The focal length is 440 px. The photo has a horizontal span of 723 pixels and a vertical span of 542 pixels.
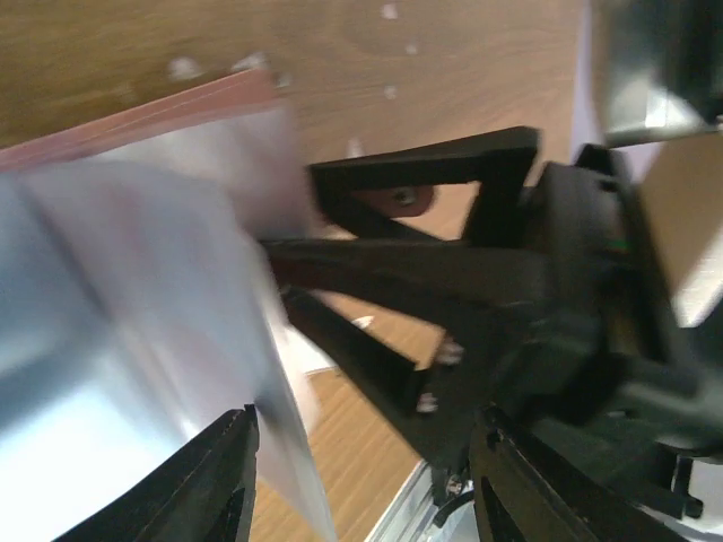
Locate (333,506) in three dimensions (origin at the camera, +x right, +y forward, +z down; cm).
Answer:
(-1.3, 22.6, 11.8)

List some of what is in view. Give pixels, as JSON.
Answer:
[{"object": "blurry see-through sleeve", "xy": [136, 339]}]

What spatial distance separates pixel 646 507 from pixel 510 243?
0.255 meters

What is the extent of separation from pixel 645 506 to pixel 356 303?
247 mm

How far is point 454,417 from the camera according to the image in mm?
110

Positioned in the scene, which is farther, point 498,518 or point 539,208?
point 539,208

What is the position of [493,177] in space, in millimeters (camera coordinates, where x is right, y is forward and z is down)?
(41, 136, -30)

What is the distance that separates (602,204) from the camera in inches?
4.60

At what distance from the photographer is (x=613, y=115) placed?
8.3 centimetres

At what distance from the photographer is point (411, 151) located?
144 mm

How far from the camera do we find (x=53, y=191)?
96mm

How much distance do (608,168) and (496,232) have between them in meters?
0.038

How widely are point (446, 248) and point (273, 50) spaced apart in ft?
0.298

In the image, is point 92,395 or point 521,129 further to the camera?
point 521,129

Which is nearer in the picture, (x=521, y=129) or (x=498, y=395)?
(x=498, y=395)

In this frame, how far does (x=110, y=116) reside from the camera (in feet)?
0.348

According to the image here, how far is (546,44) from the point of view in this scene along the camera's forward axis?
358 millimetres

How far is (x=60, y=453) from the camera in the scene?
0.109 m
